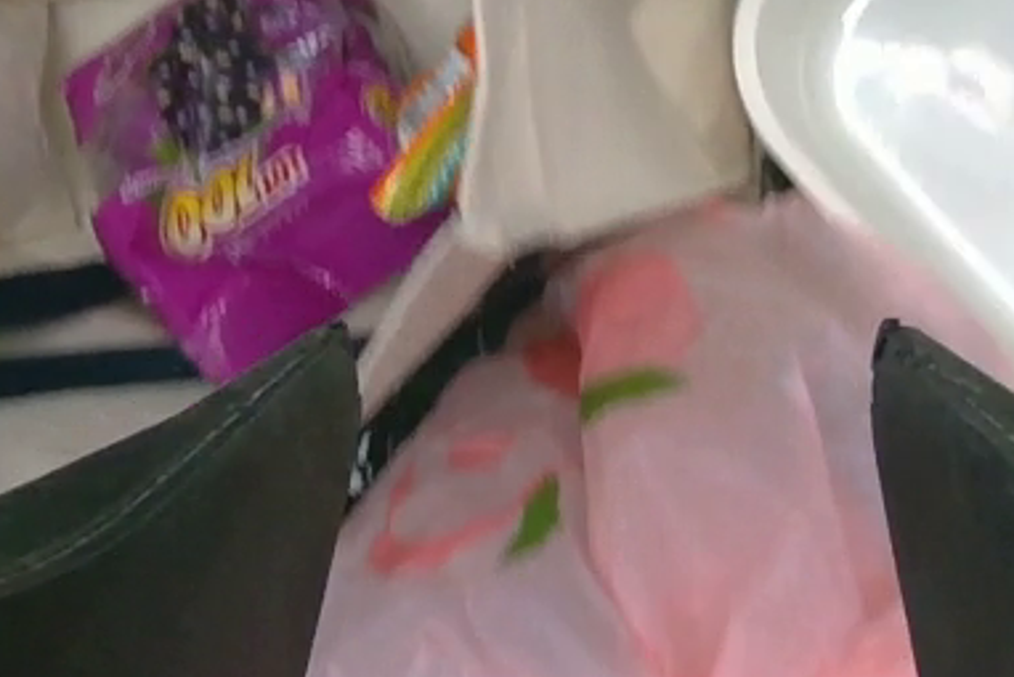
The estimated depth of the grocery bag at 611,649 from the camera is 28 cm.
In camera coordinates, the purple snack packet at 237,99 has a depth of 45 cm.
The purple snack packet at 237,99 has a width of 12 cm.
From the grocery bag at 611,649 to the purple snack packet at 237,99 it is 27 cm.
